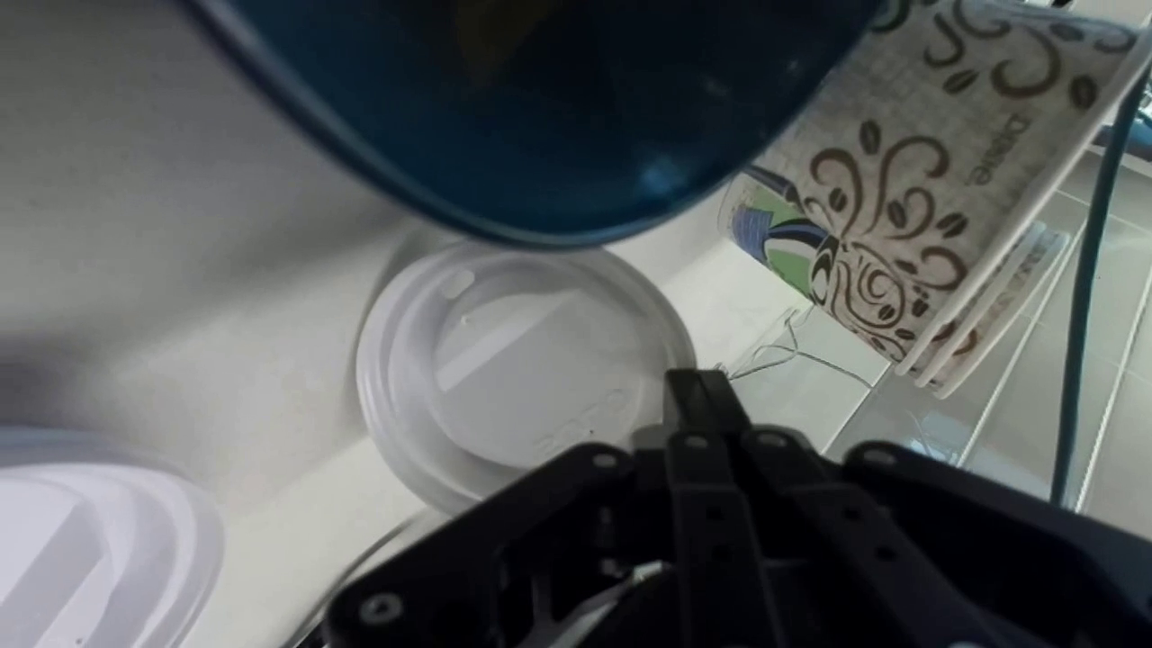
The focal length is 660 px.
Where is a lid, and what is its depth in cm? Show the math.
Position in the image: (522, 343)
Opposite edges: (364, 415), (662, 295)
Apparent size = √((662 − 364)² + (415 − 295)²) = 321 px
Actual size ≈ 8.6 cm
Distance = focal length × actual size / apparent size = 660 × 8.6 / 321 = 17.7 cm
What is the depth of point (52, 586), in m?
0.133
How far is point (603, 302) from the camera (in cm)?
18.9
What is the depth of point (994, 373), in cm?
71.7
